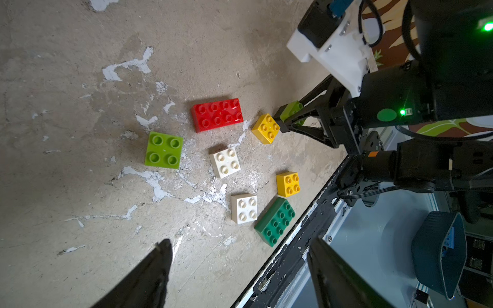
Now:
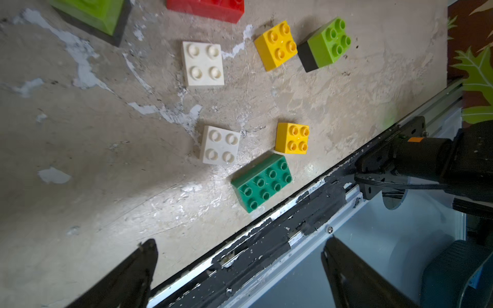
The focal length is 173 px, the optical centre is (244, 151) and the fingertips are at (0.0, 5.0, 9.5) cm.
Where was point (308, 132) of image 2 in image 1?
[298, 177]
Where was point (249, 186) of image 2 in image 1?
[269, 229]
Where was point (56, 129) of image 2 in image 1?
[147, 232]
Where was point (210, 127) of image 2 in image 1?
[238, 199]
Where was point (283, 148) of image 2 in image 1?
[283, 193]
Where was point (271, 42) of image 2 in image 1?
[264, 130]
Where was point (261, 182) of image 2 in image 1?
[276, 223]
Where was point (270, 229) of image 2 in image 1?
[287, 252]
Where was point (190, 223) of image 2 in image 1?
[234, 266]
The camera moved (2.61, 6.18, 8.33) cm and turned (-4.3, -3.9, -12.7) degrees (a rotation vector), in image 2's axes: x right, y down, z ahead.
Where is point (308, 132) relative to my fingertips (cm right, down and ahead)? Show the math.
In image 1: (298, 177)
Lens distortion: small
With the camera's turn undone = (298, 177) rotated by (4.3, 3.9, 12.7) degrees = (305, 177)
Shift in y = 177 − 132 = 45 px
Pixels from centre = 177 − 151 = 26 px
Depth = (focal length × move down − pixels from centre × move ahead) / shift = (173 × 6.18 − 26 × 8.33) / 45 = (1069.14 − 216.58) / 45 = 852.56 / 45 = 18.9 cm
Right of the camera ≈ 7.0 cm
Down from the camera ≈ -1.9 cm
Offset = (right, down, depth) − fingertips = (7.0, -1.9, 18.9) − (0.0, 5.0, 9.5) = (7.0, -6.9, 9.4) cm
Is that point where the fingertips would close? no
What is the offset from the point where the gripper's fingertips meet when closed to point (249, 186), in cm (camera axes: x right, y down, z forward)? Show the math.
In image 1: (269, 229)
Lens distortion: small, but non-square pixels can throw off triangulation
Depth ≈ 17.8 cm
Right of the camera ≈ 0.6 cm
Down from the camera ≈ 3.4 cm
Offset = (right, down, depth) − fingertips = (0.6, 3.4, 17.8) − (0.0, 5.0, 9.5) = (0.6, -1.6, 8.3) cm
Is that point where the fingertips would close? no
